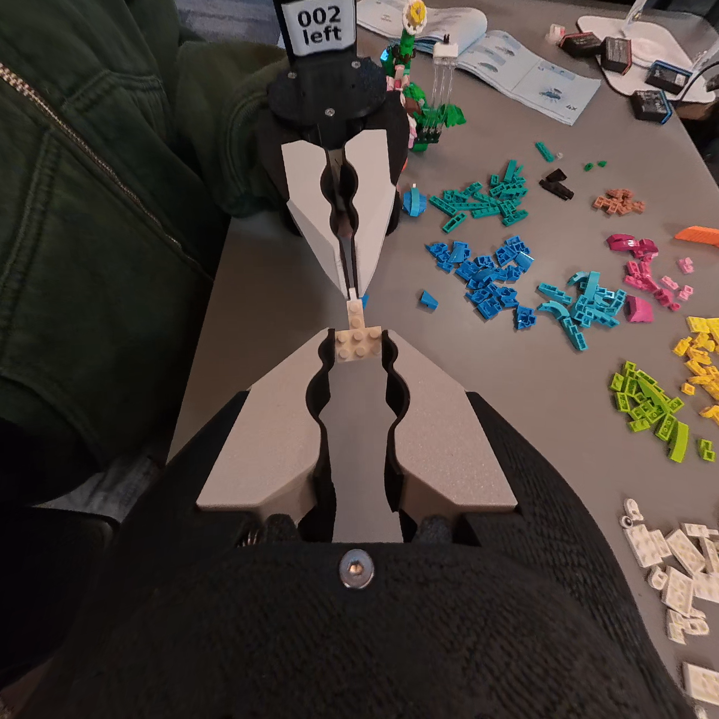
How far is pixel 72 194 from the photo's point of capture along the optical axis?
0.182m

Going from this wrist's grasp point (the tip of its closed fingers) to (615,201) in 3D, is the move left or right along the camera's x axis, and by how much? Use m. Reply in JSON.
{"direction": "right", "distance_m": 0.297}

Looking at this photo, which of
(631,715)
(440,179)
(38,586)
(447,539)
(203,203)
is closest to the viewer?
(631,715)

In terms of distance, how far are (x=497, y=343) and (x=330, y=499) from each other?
0.194 m

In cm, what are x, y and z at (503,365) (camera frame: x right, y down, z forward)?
(12.7, 0.5, 26.5)

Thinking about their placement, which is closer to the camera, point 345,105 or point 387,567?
point 387,567

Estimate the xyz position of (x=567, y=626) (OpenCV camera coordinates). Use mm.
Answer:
(30, 39, 44)

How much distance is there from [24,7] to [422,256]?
29.2 cm

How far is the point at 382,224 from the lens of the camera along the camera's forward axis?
162 millimetres

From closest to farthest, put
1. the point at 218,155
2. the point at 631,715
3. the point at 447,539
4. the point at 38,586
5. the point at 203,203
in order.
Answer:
the point at 631,715 < the point at 447,539 < the point at 38,586 < the point at 218,155 < the point at 203,203

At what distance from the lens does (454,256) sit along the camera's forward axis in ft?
0.973

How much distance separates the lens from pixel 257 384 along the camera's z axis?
0.323 feet

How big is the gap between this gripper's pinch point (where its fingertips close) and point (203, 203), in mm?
245

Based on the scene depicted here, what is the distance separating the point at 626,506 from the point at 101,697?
1.007 ft

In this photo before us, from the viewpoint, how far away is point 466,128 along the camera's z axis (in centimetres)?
38.6

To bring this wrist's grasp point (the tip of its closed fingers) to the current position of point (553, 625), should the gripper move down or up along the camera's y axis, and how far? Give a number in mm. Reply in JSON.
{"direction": "down", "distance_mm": 52}

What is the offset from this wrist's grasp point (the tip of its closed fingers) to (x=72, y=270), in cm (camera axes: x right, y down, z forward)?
(-17.6, -4.1, 3.3)

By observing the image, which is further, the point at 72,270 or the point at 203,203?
the point at 203,203

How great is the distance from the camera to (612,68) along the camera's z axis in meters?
0.454

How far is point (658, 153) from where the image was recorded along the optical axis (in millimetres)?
398

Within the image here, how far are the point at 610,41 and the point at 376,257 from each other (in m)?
0.634

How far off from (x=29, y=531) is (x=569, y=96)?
736 mm

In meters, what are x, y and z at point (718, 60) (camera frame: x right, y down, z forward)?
(0.588, -0.491, 0.495)

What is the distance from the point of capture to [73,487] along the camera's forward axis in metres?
0.261

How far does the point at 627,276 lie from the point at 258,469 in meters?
0.398

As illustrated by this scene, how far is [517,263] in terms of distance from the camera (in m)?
0.309

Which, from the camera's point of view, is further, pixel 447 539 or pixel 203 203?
pixel 203 203
